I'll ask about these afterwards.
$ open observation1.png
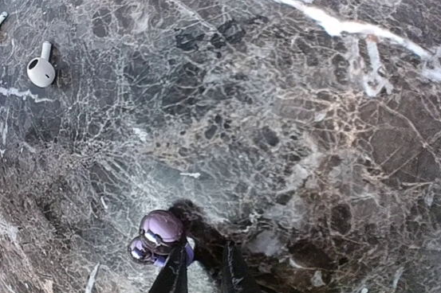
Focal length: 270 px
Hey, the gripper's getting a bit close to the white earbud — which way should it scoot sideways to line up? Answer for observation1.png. left
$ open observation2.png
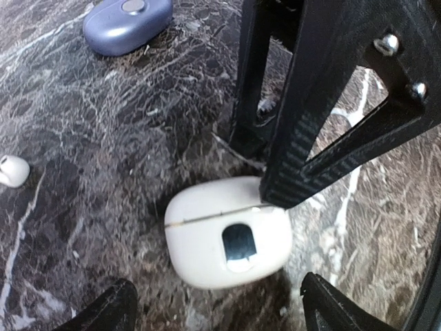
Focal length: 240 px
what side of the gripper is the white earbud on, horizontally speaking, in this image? left
